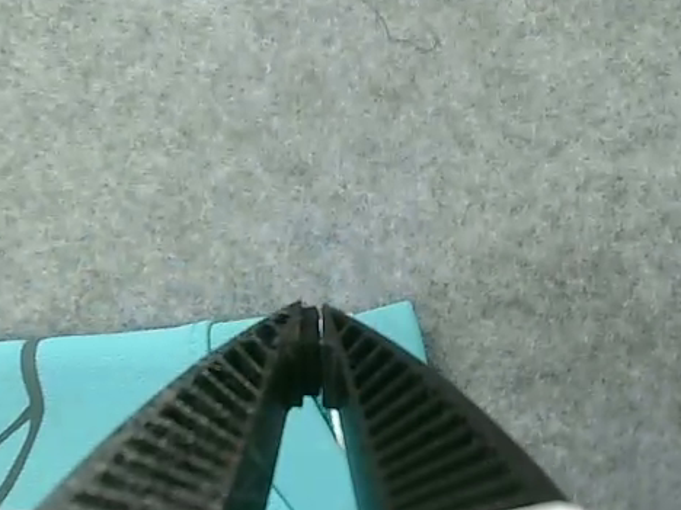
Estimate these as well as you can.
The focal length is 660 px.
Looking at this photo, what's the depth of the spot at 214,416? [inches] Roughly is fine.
About 4 inches from the camera.
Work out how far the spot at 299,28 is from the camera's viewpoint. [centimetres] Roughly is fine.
20 centimetres, roughly.
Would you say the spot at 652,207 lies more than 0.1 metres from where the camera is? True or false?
True
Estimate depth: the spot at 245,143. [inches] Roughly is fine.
Roughly 8 inches from the viewpoint.
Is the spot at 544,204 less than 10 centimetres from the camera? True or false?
False
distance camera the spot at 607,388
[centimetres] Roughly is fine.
That's 17 centimetres.
